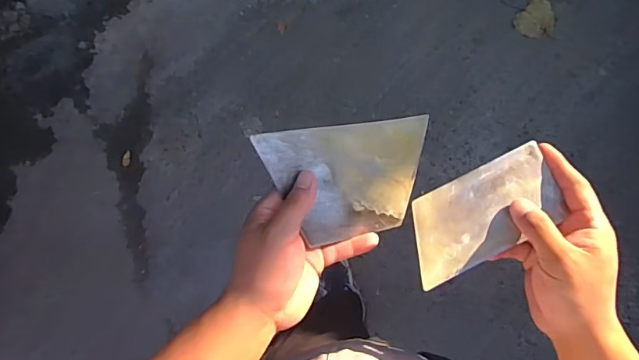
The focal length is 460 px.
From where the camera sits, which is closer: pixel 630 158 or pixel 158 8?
pixel 630 158

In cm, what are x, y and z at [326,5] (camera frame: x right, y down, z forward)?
(2.9, -58.5, 151.8)

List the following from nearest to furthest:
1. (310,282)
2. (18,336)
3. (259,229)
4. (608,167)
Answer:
(259,229), (310,282), (608,167), (18,336)

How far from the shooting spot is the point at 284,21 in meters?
1.500

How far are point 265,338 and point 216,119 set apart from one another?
3.928ft

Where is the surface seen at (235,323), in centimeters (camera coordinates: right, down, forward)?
(-6.3, 11.1, 36.7)

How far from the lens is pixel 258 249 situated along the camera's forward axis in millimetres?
376

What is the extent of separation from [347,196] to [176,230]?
1156 mm

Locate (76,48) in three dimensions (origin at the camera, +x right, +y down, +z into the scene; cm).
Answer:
(-78.3, -43.3, 157.6)

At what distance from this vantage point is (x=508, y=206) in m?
0.376

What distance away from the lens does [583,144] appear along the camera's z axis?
136.5cm

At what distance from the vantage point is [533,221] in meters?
0.351

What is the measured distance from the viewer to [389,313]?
1399 mm

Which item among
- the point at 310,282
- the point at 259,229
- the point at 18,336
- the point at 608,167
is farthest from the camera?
the point at 18,336

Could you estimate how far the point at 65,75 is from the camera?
1.577 m

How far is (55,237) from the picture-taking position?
1540mm

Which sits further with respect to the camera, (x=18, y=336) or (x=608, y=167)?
(x=18, y=336)

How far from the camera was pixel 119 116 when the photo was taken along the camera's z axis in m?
1.546

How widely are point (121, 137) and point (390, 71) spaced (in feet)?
2.924

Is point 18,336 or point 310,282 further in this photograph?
point 18,336

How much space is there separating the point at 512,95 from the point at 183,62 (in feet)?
3.534

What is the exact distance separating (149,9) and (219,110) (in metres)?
0.425

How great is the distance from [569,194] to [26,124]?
1636 millimetres
